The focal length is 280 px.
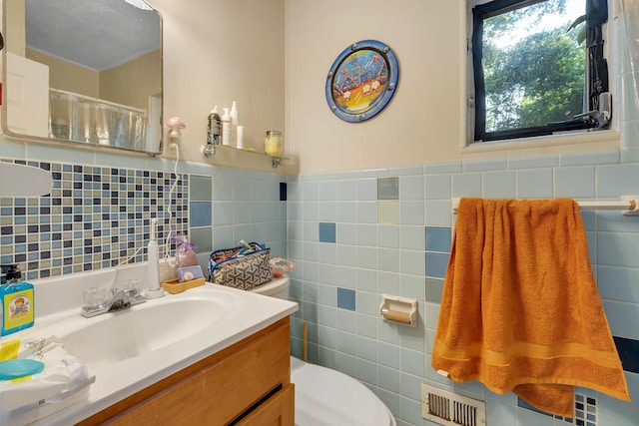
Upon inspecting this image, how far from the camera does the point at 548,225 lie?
91cm

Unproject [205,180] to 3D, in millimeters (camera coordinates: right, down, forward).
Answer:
(-468, -135, 1158)

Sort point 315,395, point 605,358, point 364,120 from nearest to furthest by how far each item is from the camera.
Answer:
point 605,358 < point 315,395 < point 364,120

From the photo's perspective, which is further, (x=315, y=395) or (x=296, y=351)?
(x=296, y=351)

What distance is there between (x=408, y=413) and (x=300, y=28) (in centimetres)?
194

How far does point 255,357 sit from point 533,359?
89 cm

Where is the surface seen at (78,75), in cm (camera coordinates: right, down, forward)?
(-69, -39, 81)

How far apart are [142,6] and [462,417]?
6.13 ft

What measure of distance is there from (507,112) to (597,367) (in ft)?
2.98

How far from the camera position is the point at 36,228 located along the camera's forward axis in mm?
734

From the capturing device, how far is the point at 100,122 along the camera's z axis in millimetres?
853

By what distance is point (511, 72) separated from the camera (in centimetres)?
112

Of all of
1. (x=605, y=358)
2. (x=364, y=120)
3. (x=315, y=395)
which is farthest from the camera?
(x=364, y=120)

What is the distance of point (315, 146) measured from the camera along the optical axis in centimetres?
147

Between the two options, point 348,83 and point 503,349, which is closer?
point 503,349

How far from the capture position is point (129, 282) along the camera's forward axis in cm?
87

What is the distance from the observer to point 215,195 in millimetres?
1195

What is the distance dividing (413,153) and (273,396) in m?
1.00

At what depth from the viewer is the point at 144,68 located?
37.5 inches

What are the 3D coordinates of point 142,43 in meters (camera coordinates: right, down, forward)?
(-0.60, -0.57, 0.95)

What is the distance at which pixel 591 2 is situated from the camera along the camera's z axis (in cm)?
97

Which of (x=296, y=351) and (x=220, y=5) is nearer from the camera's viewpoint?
(x=220, y=5)

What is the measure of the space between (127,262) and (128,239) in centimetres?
7
